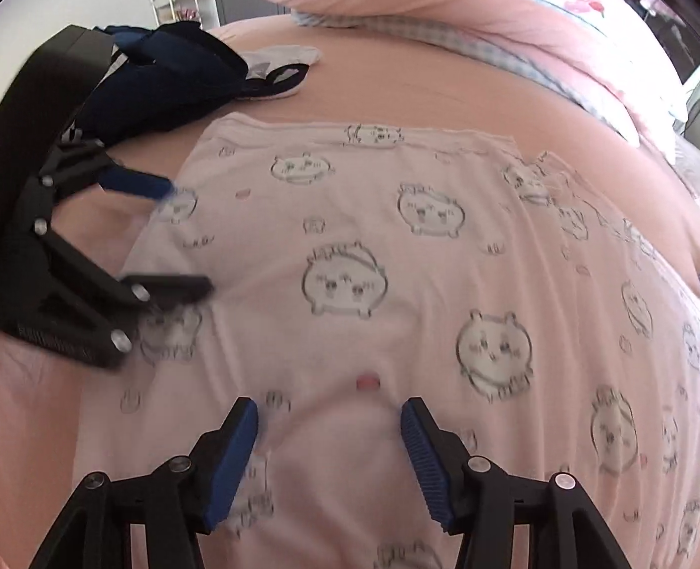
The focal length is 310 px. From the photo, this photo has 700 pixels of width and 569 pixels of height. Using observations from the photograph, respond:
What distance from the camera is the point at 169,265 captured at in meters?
0.145

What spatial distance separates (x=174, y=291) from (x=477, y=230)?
156mm

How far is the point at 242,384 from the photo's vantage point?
0.365 ft

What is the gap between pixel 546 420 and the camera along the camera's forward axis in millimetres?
102

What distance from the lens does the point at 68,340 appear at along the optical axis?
9.3 cm

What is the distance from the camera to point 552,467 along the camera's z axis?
90 millimetres

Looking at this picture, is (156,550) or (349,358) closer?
(156,550)

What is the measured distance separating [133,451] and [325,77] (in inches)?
14.92

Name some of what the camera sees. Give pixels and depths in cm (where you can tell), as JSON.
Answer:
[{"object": "pink duvet", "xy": [482, 10]}, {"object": "pale pink garment", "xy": [408, 275], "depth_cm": 13.9}]

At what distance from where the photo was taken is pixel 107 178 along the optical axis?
0.456 feet

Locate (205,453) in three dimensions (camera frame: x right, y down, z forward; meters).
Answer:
(-0.041, 0.047, 0.071)

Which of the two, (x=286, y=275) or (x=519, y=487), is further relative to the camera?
(x=286, y=275)

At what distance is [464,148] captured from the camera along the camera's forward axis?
0.684 ft

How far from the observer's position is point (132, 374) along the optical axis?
0.112 meters

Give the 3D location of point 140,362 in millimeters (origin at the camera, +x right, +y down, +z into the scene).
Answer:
(-96, 33, 116)

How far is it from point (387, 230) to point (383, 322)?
52 millimetres

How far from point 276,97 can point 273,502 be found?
0.320 metres

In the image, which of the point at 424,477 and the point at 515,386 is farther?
the point at 515,386
